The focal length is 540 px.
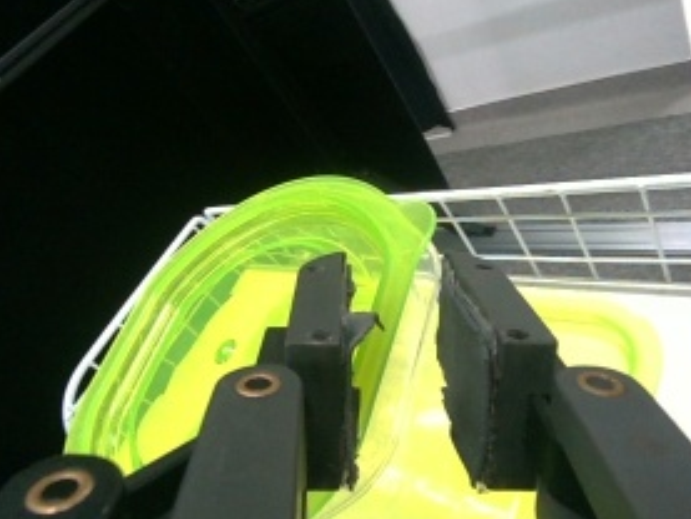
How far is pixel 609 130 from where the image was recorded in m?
1.554

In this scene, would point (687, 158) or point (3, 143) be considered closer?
point (3, 143)

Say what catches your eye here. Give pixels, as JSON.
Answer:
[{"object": "lid", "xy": [233, 293]}, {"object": "container", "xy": [592, 335]}]

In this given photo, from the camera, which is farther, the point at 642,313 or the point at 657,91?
the point at 657,91

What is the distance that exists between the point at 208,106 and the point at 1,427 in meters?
0.810

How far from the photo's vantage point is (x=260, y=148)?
139.9cm

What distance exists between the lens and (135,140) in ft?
3.874

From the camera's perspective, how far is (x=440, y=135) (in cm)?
197.6

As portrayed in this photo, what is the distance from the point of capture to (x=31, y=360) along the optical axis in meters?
1.059

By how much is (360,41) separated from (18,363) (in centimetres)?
97.9

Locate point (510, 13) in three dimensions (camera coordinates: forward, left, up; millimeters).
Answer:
(1595, -485, 722)

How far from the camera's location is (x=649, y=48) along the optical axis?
1.498 meters

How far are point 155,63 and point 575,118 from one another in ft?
3.991

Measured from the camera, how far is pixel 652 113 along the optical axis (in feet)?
4.943

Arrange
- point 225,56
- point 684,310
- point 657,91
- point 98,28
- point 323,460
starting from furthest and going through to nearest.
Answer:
point 657,91 > point 225,56 > point 98,28 > point 684,310 > point 323,460

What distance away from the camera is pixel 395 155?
144.7 centimetres

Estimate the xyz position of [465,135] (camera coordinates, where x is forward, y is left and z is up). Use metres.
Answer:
(1.896, -0.419, 0.431)

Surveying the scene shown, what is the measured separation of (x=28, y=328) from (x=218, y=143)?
0.587 meters
